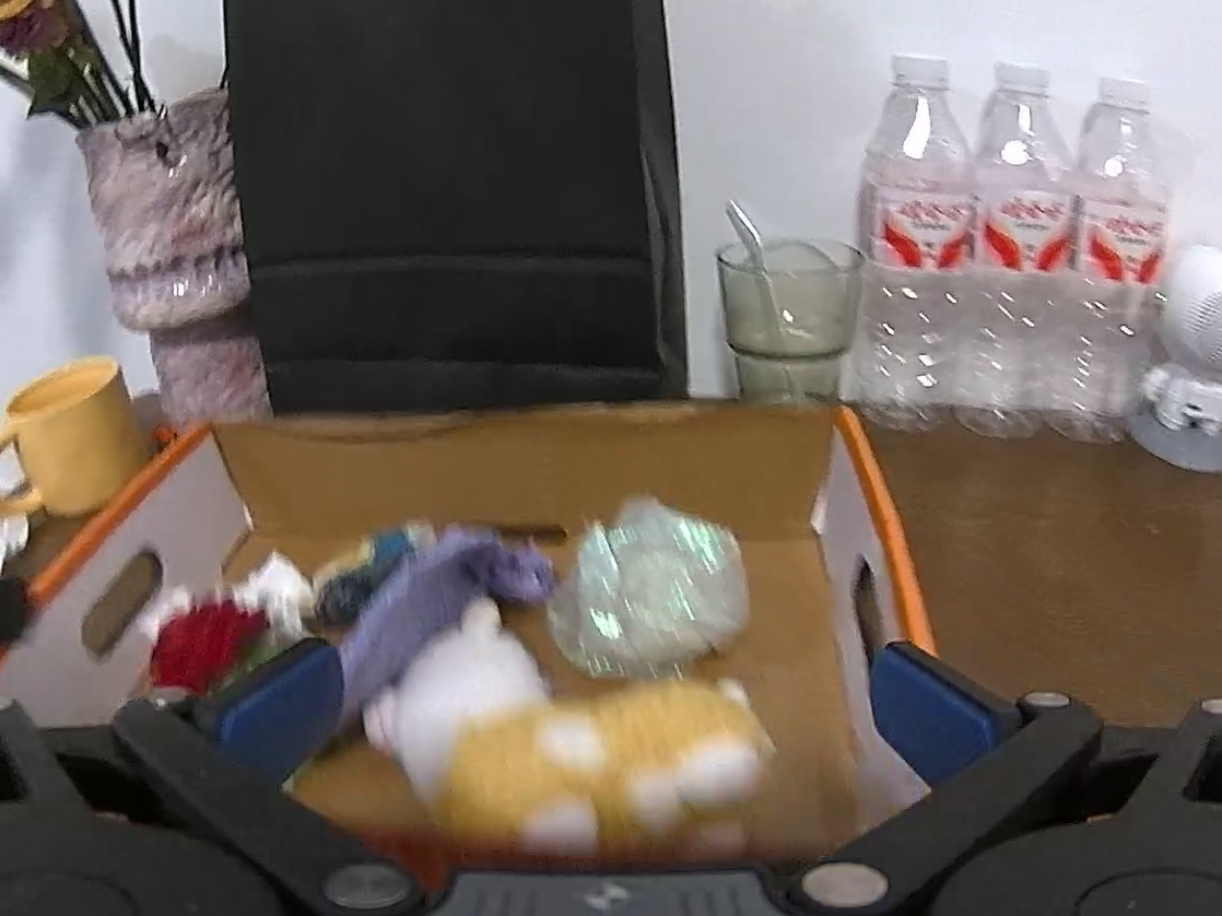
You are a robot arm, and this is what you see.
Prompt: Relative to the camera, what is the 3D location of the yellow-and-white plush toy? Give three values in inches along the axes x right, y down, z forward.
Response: -0.1, 3.2, 8.5

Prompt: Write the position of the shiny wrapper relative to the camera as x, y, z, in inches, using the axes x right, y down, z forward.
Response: 0.6, 1.8, 11.1

